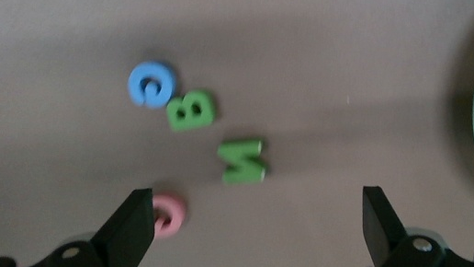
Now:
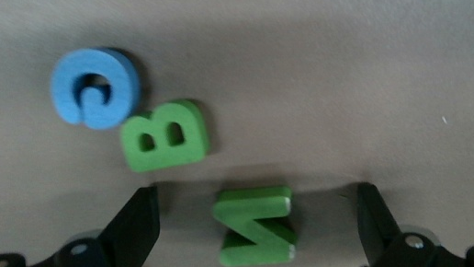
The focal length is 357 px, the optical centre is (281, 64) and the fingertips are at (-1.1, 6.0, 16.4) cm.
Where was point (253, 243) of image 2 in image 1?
[240, 171]
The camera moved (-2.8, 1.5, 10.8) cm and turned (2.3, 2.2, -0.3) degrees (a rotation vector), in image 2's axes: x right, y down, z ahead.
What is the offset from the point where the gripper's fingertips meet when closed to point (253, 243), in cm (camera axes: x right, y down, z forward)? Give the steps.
In image 1: (240, 171)
Lens distortion: small
Corrected for the turn = (240, 171) rotated by (-2.3, -2.2, 0.3) degrees = (225, 187)
Parallax in y = 187 - 243 = -56 px
Pixels from centre = 187 - 64 = 123 px
Depth = (focal length * move down - pixels from centre * move ahead) / parallax = (357 * 1.5 - 123 * 10.8) / (-56) = (535.5 - 1328.4) / (-56) = -792.9 / (-56) = 14.2 cm
Right of the camera = (x - centre x) * depth / focal length = (253 - 281) * 14.2 / 357 = -1.1 cm
Down from the camera = (y - centre y) * depth / focal length = (243 - 64) * 14.2 / 357 = 7.1 cm
Offset = (right, down, depth) - fingertips = (-1.1, 7.1, 14.2) - (-1.1, 6.0, 16.4) = (0.0, 1.1, -2.2) cm
Would the fingertips close on that exact spot? yes
